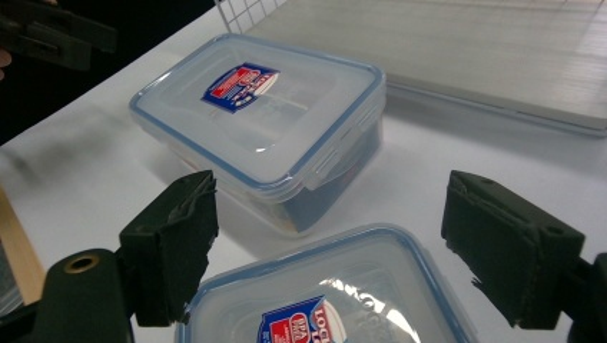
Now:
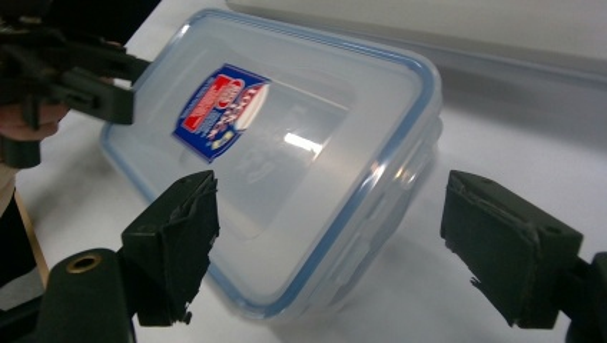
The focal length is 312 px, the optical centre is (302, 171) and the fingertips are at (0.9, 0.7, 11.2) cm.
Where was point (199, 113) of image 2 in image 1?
[225, 87]
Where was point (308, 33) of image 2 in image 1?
[302, 50]
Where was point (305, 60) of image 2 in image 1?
[303, 63]
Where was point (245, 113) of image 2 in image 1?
[261, 87]
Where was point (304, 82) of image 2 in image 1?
[302, 73]
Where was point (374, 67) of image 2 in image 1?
[346, 69]
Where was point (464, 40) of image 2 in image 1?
[402, 78]
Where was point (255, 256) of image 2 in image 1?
[263, 159]
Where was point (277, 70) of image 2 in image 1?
[283, 67]
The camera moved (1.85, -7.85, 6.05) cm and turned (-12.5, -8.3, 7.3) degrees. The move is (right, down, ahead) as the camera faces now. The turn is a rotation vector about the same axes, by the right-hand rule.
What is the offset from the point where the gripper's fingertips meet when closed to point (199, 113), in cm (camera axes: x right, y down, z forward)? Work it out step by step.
Match in image 1: (225, 87)
Lens distortion: small
Without the rotation = (225, 87) rotated by (12.5, 8.3, -7.3) degrees = (252, 21)
Shift in y = 21 - 113 = -92 px
Pixels from centre = 21 - 171 = -150 px
Depth = (focal length * move down - pixels from centre * move ahead) / shift = (312 * (-7.85) - (-150) * 6.05) / (-92) = (-2449.2 - (-907.5)) / (-92) = -1541.7 / (-92) = 16.8 cm
Right of the camera = (x - centre x) * depth / focal length = (199 - 302) * 16.8 / 312 = -5.5 cm
Down from the camera = (y - centre y) * depth / focal length = (113 - 171) * 16.8 / 312 = -3.1 cm
Offset = (right, down, depth) - fingertips = (-5.5, -3.1, 16.8) - (0.9, 0.7, 11.2) = (-6.4, -3.8, 5.6) cm
If I closed now, would that point be between the fingertips? no
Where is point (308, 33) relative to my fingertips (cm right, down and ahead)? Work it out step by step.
Match in image 1: (302, 50)
Lens distortion: small
Without the rotation = (302, 50) rotated by (12.5, 8.3, -7.3) degrees = (328, -40)
Shift in y = -40 - 33 = -73 px
Pixels from centre = -40 - 171 = -211 px
Depth = (focal length * move down - pixels from centre * move ahead) / shift = (312 * (-7.85) - (-211) * 6.05) / (-73) = (-2449.2 - (-1276.55)) / (-73) = -1172.65 / (-73) = 16.1 cm
Right of the camera = (x - centre x) * depth / focal length = (308 - 302) * 16.1 / 312 = 0.3 cm
Down from the camera = (y - centre y) * depth / focal length = (33 - 171) * 16.1 / 312 = -7.1 cm
Offset = (right, down, depth) - fingertips = (0.3, -7.1, 16.1) - (0.9, 0.7, 11.2) = (-0.6, -7.8, 4.9) cm
If I closed now, would that point be between the fingertips? no
